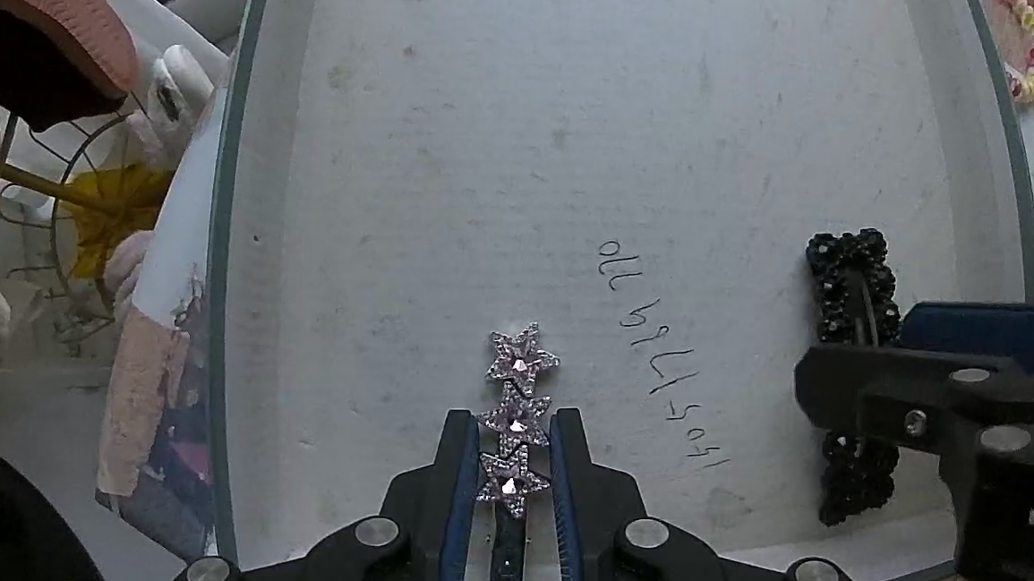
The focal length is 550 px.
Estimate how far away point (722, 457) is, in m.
0.128
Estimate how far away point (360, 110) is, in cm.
13.7
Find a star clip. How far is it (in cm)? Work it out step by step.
Position in the image: (521, 358)
Edges: (501, 333), (534, 386)
Size in pixels = √((534 - 501)² + (386 - 333)²) = 62 px
Physical size ≈ 1.5 cm
Distance = focal length · physical size / size in pixels = 550 · 1.5 / 62 = 13.3 cm
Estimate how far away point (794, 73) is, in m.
0.139
